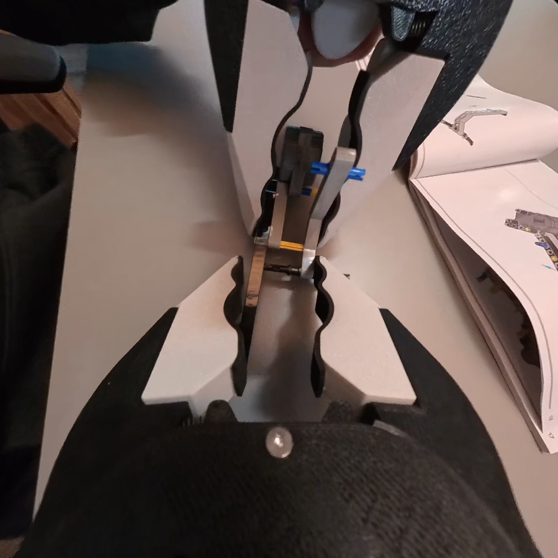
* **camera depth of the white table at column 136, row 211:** 0.178m
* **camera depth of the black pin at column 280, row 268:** 0.150m
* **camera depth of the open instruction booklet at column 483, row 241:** 0.156m
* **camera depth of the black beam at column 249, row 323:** 0.142m
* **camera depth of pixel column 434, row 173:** 0.194m
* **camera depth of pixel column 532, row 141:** 0.190m
